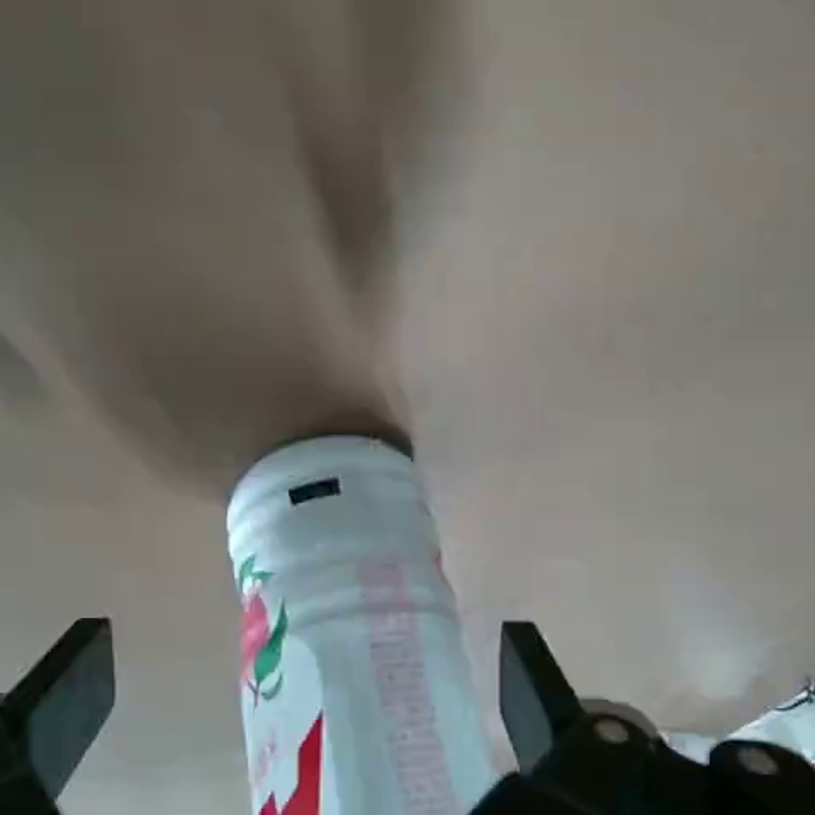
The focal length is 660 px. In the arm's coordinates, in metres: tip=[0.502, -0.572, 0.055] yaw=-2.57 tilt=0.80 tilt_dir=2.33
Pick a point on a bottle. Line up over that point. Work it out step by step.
Bottle: at (354, 644)
Going straight down, the gripper lands at: (284, 460)
Offset right in the image ≈ 0.009 m
Offset up in the image ≈ -0.005 m
Image right, in the arm's axes = (cos(yaw), sin(yaw)) = (cos(-2.57), sin(-2.57)) = (-0.841, -0.541)
Image up, in the arm's axes = (-sin(yaw), cos(yaw)) = (0.541, -0.841)
Move = offset right × image right + offset up × image up = 0.009 × (-0.841, -0.541) + (-0.005) × (0.541, -0.841) = (-0.010, -0.001) m
Target = tip + move = (0.502, -0.572) + (-0.010, -0.001) = (0.492, -0.573) m
Distance to move = √((-0.010)² + (-0.001)²) = 0.010 m
Lined up already (within 0.02 m)? 0.010 < 0.02, so yes
